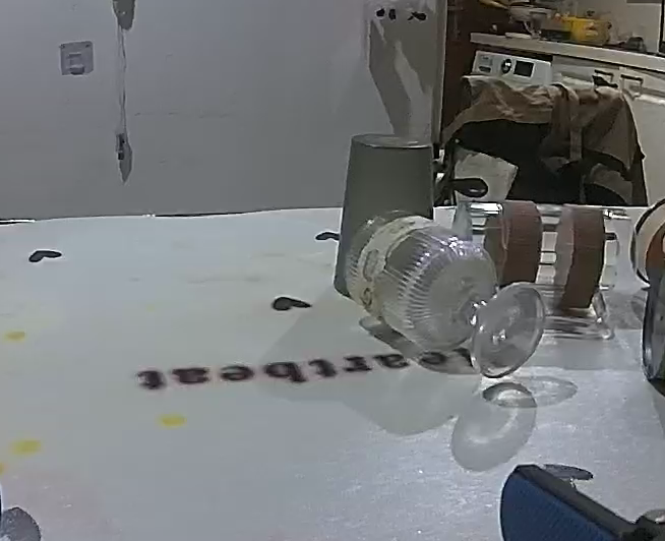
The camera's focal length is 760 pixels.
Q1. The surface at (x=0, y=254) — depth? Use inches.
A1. 23.4 in

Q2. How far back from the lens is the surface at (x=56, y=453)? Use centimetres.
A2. 33.4 cm

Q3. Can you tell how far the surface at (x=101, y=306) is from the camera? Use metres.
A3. 0.507 m

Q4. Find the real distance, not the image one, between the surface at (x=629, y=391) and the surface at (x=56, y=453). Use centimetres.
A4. 32.4 cm

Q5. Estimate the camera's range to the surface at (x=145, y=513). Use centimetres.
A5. 29.9 cm

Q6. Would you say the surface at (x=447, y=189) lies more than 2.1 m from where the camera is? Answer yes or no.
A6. no

